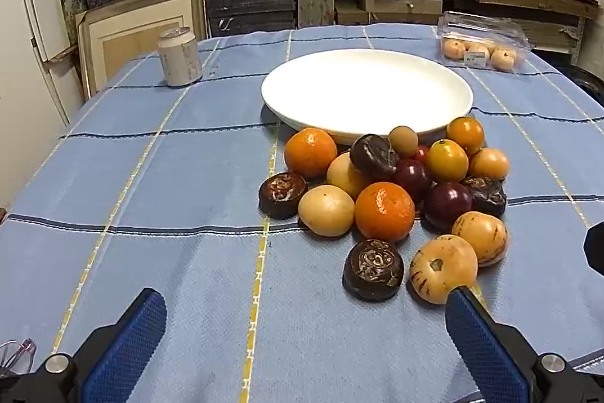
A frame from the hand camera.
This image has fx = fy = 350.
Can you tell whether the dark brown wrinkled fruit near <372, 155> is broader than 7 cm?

Nope.

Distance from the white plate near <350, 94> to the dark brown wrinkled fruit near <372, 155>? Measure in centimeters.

Straight line: 21.3 cm.

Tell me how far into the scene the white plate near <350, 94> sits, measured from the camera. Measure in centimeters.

Roughly 44.4 cm.

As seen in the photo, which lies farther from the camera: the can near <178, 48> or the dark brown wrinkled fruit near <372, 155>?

The can is more distant.

